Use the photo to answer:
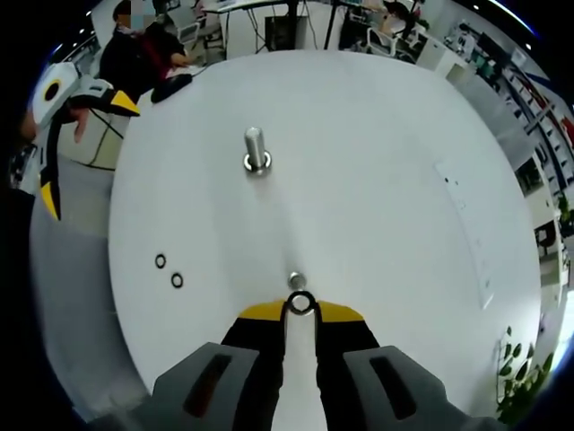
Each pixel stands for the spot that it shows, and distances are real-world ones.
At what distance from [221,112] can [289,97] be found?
0.121 metres

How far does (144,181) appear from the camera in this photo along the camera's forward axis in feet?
0.744

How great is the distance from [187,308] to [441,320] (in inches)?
13.38

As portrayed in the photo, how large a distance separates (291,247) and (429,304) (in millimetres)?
206

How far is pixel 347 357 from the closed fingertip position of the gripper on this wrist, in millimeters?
75

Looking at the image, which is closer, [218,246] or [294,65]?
[218,246]

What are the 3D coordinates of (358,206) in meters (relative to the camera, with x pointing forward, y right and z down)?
(0.229, 0.081, -0.016)

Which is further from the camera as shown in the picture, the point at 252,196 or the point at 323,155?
the point at 323,155

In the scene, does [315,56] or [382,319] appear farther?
[315,56]

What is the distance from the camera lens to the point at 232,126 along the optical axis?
0.862 feet

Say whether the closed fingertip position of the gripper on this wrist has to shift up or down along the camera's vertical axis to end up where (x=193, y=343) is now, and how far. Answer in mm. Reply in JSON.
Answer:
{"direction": "down", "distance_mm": 83}

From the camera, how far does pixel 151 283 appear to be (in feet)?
0.603

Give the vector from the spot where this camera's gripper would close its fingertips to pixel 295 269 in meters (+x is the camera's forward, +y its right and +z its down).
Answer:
(0.077, -0.002, -0.007)

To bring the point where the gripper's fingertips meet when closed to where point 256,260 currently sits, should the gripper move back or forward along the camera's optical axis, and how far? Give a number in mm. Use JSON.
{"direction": "forward", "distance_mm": 77}

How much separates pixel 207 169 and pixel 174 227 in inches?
3.56

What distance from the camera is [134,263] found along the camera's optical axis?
0.188m

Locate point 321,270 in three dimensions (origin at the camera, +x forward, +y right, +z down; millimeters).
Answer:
(203, 31, 56)

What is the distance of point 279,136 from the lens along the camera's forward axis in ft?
0.848

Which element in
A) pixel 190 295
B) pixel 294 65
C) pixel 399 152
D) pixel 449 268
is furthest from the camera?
pixel 294 65

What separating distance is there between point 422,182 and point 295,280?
24.5cm

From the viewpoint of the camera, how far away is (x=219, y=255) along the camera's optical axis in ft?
0.663

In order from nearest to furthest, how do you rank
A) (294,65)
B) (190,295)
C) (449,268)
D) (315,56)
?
(190,295)
(449,268)
(294,65)
(315,56)

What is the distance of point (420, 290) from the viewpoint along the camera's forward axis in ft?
0.649

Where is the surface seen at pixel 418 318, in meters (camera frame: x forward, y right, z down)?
(0.186, 0.164, 0.129)

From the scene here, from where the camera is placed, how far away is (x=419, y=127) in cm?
29.4

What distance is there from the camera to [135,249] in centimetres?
19.5

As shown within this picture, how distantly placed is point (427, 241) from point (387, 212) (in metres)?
0.077
